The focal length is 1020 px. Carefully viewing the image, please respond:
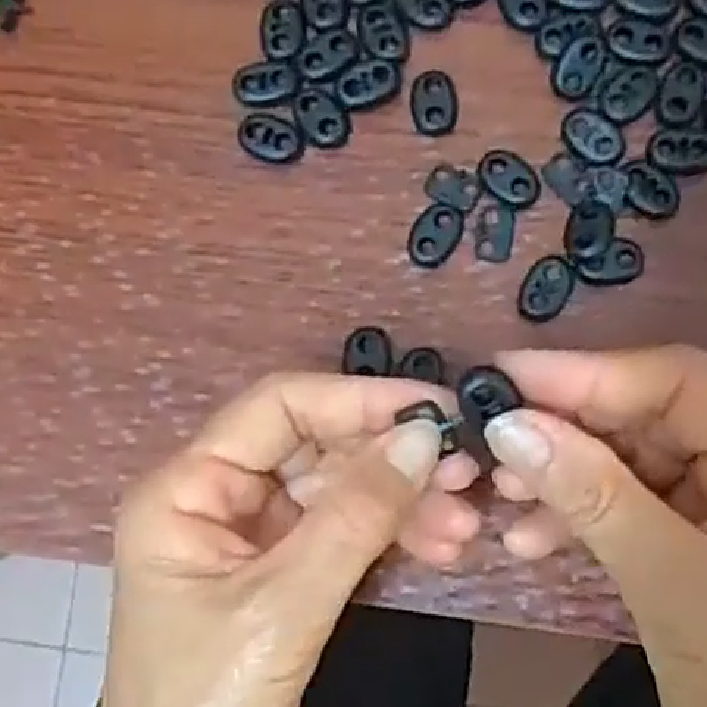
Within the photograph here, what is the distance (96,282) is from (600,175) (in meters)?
0.17

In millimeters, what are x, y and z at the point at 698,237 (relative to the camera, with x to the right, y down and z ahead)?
(113, -38, 331)

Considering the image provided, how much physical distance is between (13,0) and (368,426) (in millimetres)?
217

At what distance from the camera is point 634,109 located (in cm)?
33.3

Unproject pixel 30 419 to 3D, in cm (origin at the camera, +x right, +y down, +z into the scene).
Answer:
(-11.0, 2.3, 35.2)

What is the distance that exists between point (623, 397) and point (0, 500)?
0.21 meters

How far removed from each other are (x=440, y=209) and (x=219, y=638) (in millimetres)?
163

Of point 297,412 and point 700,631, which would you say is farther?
point 297,412

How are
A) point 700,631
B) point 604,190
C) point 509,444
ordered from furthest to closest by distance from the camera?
point 604,190
point 509,444
point 700,631

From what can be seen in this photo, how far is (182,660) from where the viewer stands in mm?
233

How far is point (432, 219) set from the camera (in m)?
0.33

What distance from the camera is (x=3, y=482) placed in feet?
1.13

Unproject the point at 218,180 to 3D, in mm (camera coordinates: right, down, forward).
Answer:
(-46, -59, 354)

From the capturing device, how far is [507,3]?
0.34 meters

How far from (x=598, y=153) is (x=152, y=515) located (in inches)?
7.30

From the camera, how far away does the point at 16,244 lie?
14.18 inches

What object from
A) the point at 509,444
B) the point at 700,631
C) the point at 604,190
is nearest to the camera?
the point at 700,631

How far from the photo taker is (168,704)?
0.23 meters

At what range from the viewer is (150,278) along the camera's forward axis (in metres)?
0.35

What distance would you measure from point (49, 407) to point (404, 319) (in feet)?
0.41

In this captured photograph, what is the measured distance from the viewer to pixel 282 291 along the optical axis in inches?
13.68

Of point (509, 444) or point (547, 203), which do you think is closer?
point (509, 444)
